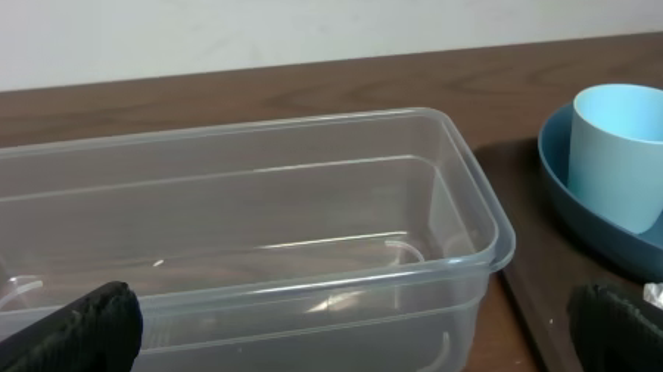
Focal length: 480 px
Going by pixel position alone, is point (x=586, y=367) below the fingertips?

Yes.

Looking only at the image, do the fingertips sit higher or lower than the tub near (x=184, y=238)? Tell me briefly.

In the image, the fingertips appear lower than the tub near (x=184, y=238).

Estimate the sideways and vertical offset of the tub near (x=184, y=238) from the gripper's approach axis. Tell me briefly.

Shift 11.4 cm left and 13.4 cm down.

